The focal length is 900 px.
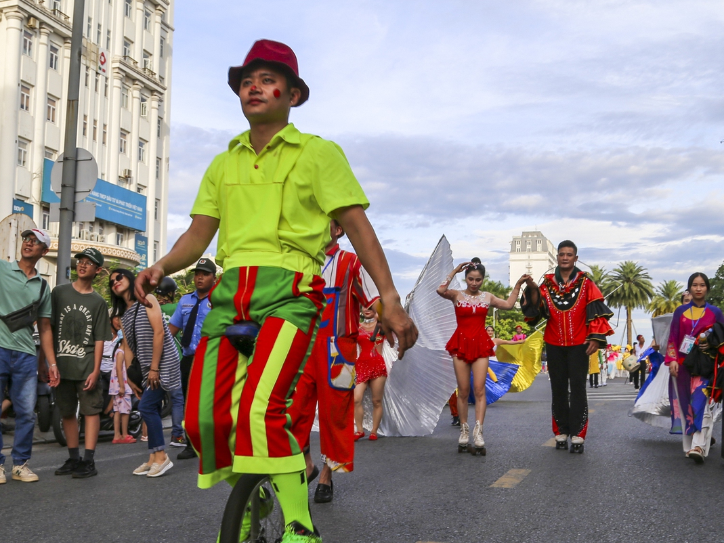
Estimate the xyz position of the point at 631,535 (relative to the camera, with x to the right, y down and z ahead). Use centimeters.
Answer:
(142, 140, 495)

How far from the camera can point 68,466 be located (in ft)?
23.5

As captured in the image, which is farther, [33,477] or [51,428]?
[51,428]

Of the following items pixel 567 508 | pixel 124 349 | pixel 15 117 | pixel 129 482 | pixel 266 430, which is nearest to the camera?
pixel 266 430

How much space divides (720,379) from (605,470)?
1969 mm

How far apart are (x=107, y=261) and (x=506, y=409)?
31.8 m

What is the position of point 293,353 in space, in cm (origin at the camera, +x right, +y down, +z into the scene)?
(-24, 29, 316)

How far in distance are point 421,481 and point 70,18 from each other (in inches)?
1779

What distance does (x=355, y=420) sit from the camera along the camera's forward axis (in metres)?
10.1

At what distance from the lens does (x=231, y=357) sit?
10.4 ft

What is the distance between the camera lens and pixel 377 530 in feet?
16.3

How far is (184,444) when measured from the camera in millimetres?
9211

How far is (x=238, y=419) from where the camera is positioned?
3.10 meters

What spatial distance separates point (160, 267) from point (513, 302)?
6.58m

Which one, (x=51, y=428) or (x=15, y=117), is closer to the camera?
(x=51, y=428)

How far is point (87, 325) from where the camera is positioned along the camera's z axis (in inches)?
288

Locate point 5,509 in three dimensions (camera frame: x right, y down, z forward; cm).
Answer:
(-224, 150, 546)

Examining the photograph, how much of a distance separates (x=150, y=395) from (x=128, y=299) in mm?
982

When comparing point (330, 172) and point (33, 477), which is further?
point (33, 477)

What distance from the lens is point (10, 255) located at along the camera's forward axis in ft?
34.5

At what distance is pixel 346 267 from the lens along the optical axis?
19.7 ft

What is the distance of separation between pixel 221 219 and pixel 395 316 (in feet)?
2.62

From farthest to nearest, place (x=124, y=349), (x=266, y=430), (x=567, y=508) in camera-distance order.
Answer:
(x=124, y=349) > (x=567, y=508) > (x=266, y=430)
